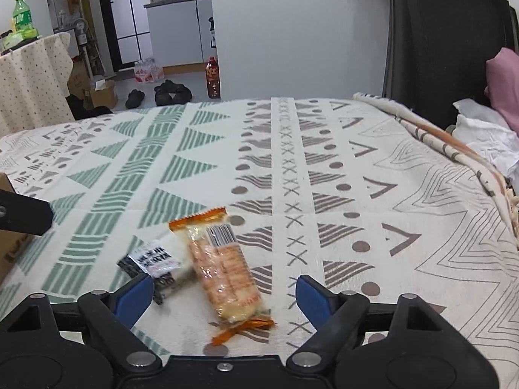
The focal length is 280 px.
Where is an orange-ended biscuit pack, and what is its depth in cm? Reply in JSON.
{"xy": [217, 258], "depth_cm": 20.8}
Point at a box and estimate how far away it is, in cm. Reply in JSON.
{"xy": [106, 98], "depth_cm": 190.3}
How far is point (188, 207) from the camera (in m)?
0.32
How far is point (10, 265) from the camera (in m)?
0.26
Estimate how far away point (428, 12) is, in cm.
33.8
